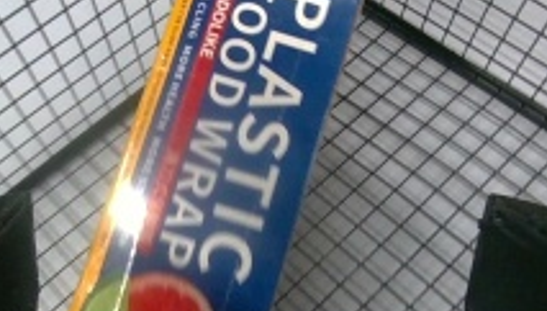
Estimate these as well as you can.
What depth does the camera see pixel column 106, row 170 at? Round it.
26 centimeters.

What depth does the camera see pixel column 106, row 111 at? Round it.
28 centimeters.

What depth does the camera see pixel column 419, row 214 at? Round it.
26 centimeters.

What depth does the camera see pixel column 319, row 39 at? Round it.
16 centimeters.

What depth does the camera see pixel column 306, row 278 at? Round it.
24 centimeters.

